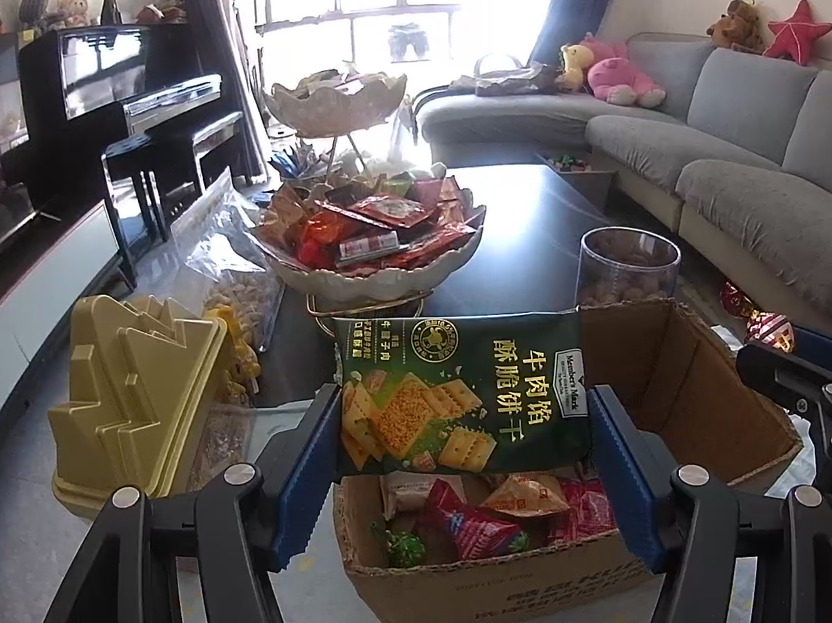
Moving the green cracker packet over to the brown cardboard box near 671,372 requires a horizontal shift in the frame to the right.
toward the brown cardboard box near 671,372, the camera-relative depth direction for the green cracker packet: farther
